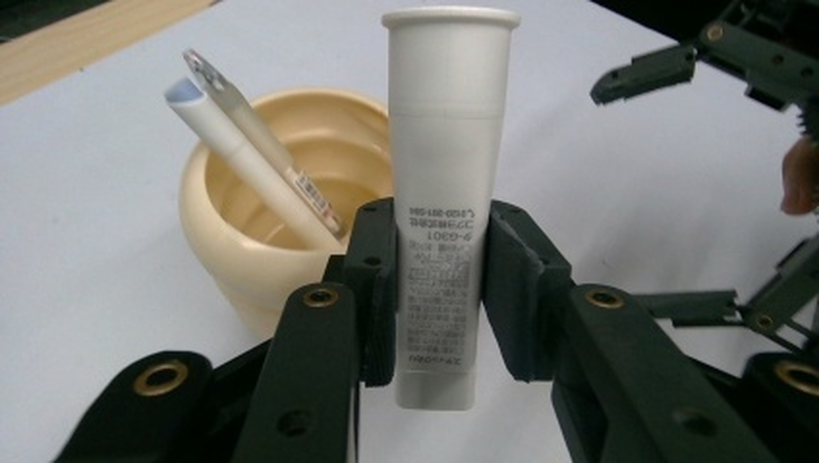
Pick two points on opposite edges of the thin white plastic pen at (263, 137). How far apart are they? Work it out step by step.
Real size ≈ 9.2 cm
Edge pixels: (186, 51), (343, 226)
Size in the image = √((343 - 186)² + (226 - 51)²) = 235 px
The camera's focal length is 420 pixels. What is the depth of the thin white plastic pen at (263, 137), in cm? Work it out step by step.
Depth = focal length × real size / size in the image = 420 × 9.2 / 235 = 16.4 cm
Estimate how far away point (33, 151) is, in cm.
26.8
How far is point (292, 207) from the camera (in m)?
0.174
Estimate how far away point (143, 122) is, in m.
0.288
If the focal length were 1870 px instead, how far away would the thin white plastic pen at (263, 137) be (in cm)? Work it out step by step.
Depth = focal length × real size / size in the image = 1870 × 9.2 / 235 = 73.2 cm
